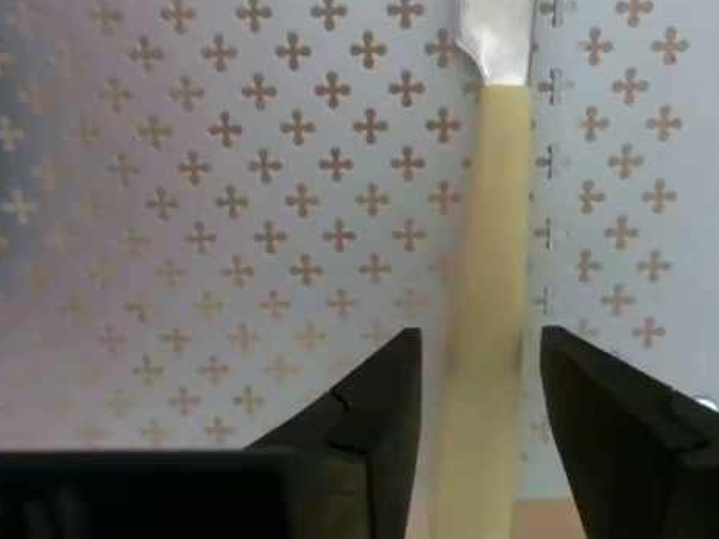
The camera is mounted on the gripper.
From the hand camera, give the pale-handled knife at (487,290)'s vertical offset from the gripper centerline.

up 1.5 centimeters

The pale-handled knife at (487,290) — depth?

10.1 centimeters

